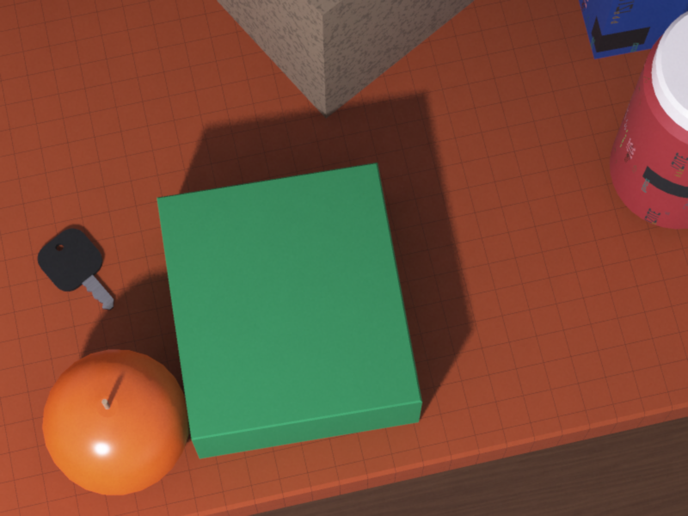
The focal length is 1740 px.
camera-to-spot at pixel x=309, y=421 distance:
797 millimeters
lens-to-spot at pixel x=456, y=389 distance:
844 millimeters
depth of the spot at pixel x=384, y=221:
823 millimeters
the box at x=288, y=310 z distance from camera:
810 millimeters
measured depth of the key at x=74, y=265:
861 millimeters
